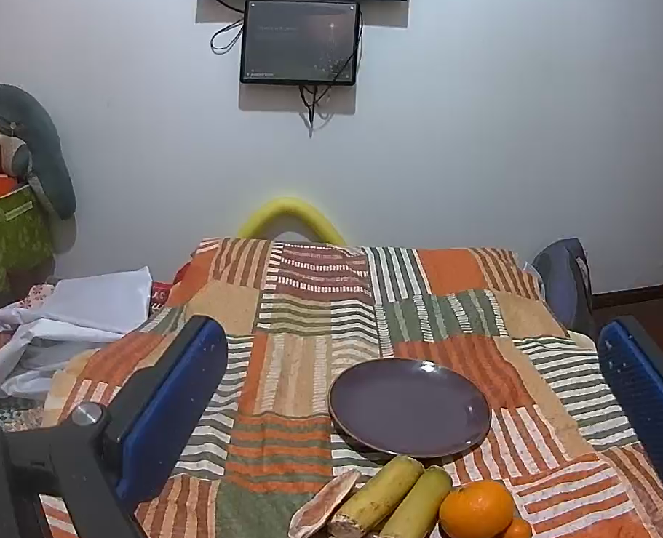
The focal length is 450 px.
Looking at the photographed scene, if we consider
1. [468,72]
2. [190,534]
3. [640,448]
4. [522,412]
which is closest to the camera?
[190,534]

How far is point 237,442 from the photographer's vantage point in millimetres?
475

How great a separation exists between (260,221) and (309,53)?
0.614 meters

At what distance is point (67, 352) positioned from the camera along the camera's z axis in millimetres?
710

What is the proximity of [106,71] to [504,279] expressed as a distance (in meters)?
1.515

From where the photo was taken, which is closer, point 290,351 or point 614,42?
point 290,351

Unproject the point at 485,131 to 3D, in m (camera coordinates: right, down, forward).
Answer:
(0.569, -0.508, 1.542)

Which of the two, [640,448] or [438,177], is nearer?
[640,448]

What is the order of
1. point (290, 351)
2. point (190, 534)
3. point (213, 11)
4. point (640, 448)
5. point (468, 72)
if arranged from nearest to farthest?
point (190, 534), point (640, 448), point (290, 351), point (213, 11), point (468, 72)

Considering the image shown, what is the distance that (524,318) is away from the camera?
0.736 meters

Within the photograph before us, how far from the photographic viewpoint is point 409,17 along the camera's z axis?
1.374m

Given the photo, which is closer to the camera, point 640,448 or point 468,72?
point 640,448

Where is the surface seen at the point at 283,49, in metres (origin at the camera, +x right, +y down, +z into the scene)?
(-0.180, -0.709, 1.340)

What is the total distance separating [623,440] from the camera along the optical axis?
1.437 feet

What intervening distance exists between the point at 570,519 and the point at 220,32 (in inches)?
63.40

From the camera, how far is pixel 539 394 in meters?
0.541

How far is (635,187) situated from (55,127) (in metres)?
2.467

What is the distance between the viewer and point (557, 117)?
1524 mm

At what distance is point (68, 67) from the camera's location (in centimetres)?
138.6

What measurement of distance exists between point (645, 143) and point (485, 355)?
162.5 centimetres

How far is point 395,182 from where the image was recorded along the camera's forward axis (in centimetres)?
160.8

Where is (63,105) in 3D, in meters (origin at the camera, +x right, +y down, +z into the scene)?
(-1.080, -0.566, 1.439)

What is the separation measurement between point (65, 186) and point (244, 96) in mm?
782
